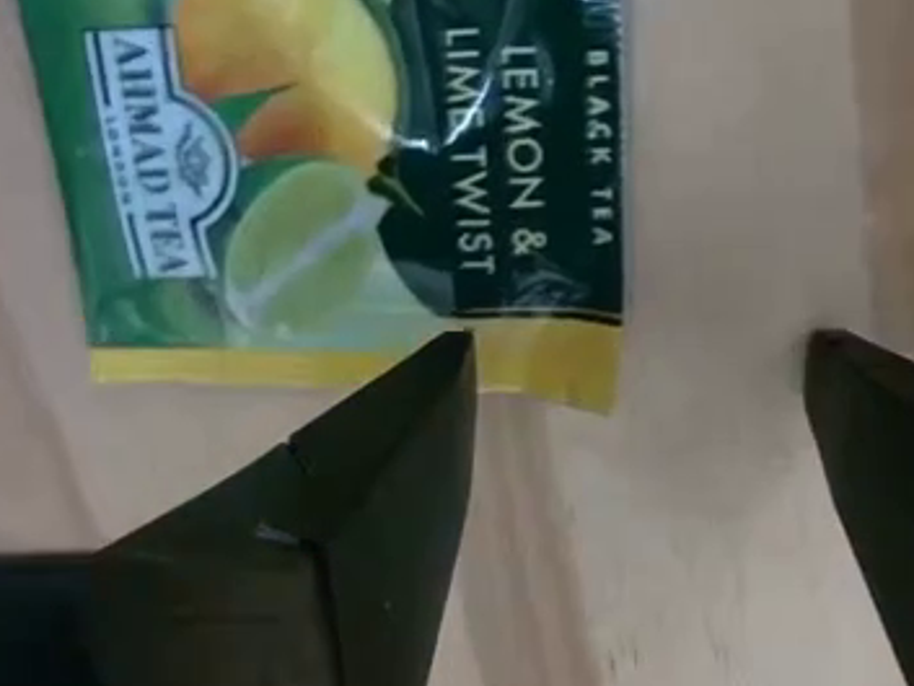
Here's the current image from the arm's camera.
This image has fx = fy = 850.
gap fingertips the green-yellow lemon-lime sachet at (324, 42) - 59 mm
